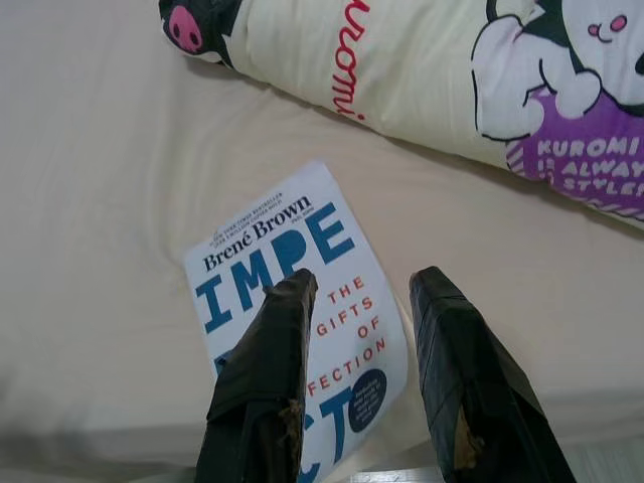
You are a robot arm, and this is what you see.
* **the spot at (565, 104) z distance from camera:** 24.1 centimeters.
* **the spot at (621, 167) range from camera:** 23.6 centimeters.
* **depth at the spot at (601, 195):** 25.5 centimeters.
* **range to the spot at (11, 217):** 40.7 centimeters.
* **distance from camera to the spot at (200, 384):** 28.7 centimeters.
